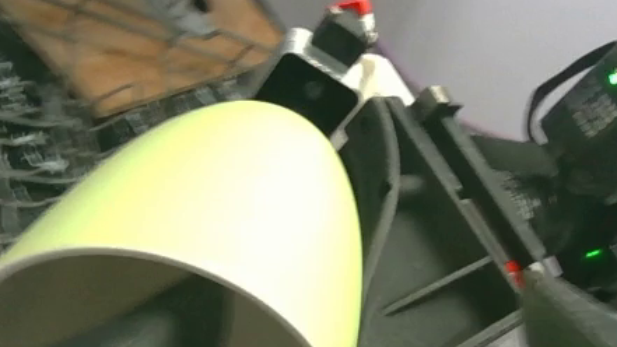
Is the mug inside 0.075 m of the manipulator's finger tips?
Answer: Yes
